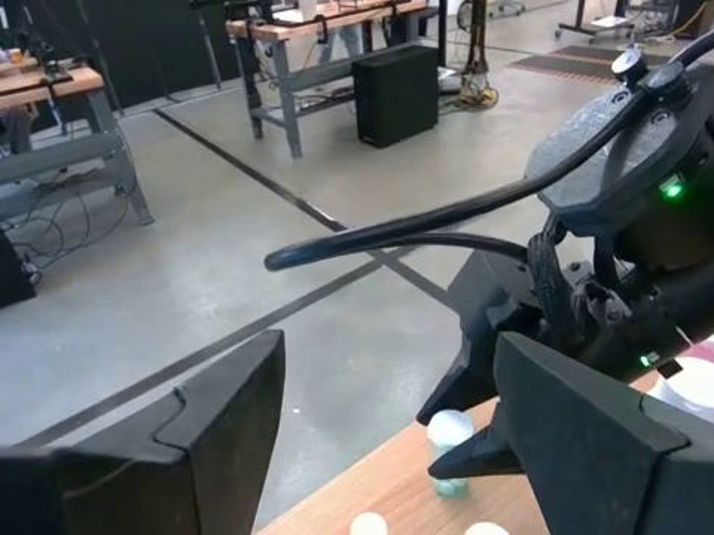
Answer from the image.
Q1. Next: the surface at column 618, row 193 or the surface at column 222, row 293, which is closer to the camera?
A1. the surface at column 618, row 193

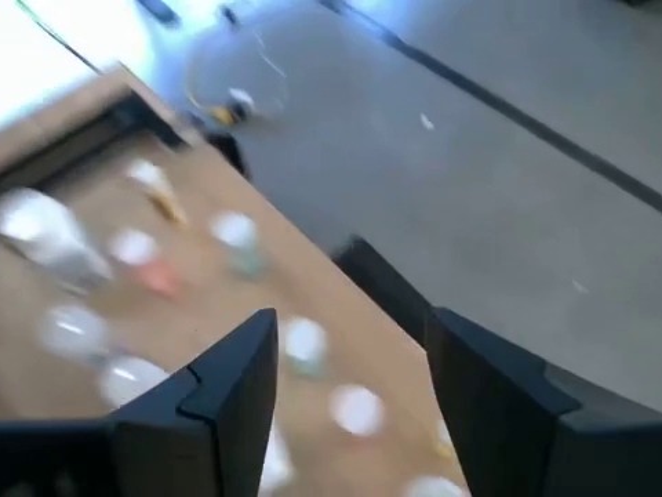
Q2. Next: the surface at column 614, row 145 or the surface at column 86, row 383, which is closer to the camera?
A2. the surface at column 86, row 383

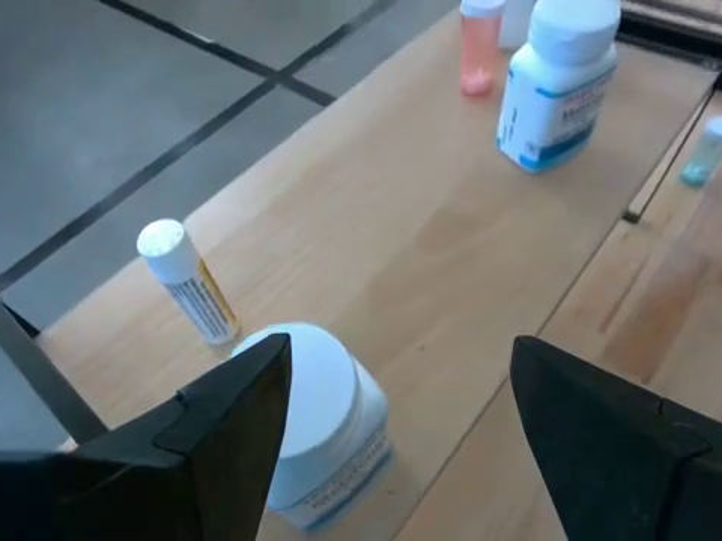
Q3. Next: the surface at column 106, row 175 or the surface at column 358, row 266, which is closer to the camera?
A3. the surface at column 358, row 266

